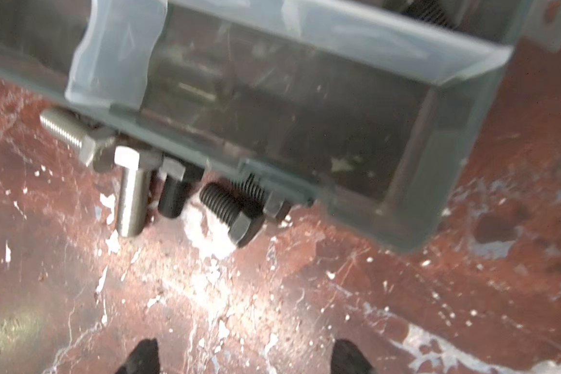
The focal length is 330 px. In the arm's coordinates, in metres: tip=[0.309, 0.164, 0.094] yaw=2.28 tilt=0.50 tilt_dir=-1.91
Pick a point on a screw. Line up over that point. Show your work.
Screw: at (238, 215)
Spot straight below the gripper: (279, 260)
Offset right in the picture ~ -0.017 m
Offset up in the picture ~ 0.025 m
Picture right, in the arm's axes = (cos(yaw), sin(yaw)) = (cos(2.28), sin(2.28)) = (-0.651, 0.759)
Picture up, in the arm's axes = (-sin(yaw), cos(yaw)) = (-0.759, -0.651)
Move = offset right * picture right + offset up * picture up = -0.017 * (-0.651, 0.759) + 0.025 * (-0.759, -0.651) = (-0.008, -0.029) m
Target = tip + move = (0.309, 0.164) + (-0.008, -0.029) = (0.301, 0.135) m
Length of the move = sqrt((-0.008)**2 + (-0.029)**2) = 0.030 m
Already lined up (within 0.02 m)? 0.030 >= 0.02, so no
